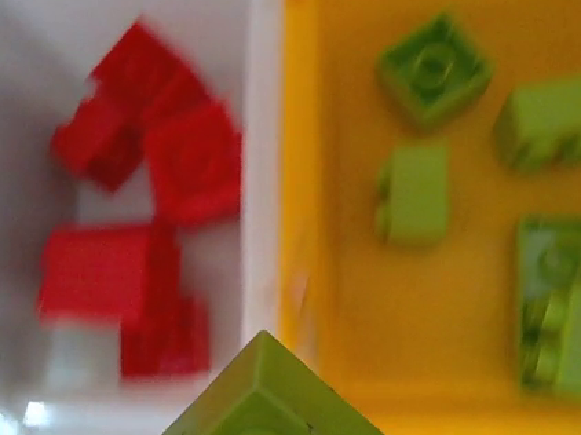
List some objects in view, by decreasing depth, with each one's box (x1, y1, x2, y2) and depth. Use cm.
- red toy brick: [51, 92, 142, 191], 21.8 cm
- red toy brick: [121, 297, 209, 379], 20.8 cm
- red toy brick: [91, 21, 207, 117], 20.8 cm
- red toy brick: [143, 102, 241, 227], 18.5 cm
- red toy brick: [37, 223, 180, 329], 18.2 cm

